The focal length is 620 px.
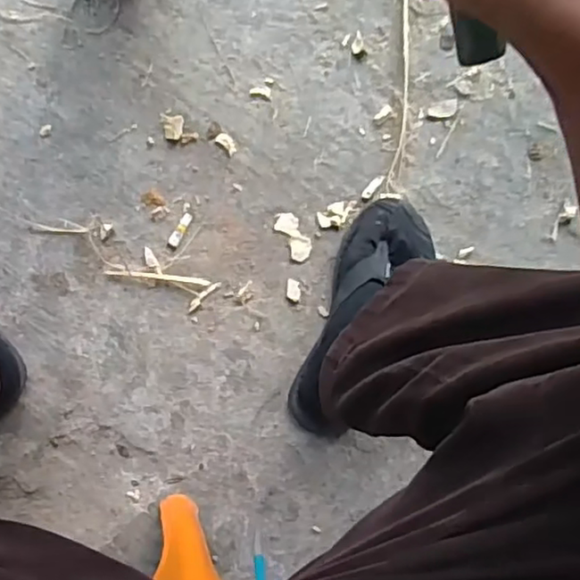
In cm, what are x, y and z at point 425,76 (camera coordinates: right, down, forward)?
(15.1, -24.1, 83.3)

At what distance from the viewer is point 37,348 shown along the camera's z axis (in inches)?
27.95

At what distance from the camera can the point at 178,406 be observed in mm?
739

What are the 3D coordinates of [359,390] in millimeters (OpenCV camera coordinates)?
(63, 103, 611)

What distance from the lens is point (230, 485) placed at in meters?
0.75

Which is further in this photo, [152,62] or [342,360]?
[152,62]

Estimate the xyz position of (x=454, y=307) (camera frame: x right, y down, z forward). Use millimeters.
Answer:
(137, 22, 572)

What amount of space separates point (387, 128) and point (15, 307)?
1.621 feet

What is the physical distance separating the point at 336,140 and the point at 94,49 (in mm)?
301

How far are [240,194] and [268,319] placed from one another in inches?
5.98

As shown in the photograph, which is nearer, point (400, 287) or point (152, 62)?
point (400, 287)

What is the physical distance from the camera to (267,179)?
0.78 metres

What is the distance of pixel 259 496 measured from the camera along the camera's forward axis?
0.76 metres

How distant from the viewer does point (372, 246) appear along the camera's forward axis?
0.76m

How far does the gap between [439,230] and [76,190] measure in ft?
1.46

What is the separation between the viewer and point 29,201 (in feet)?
2.37

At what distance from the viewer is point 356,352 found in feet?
2.15

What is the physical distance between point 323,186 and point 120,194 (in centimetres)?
24.3

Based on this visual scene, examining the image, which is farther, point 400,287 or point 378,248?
point 378,248

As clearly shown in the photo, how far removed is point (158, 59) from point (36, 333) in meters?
0.35

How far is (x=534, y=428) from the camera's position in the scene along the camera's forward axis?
14.18 inches
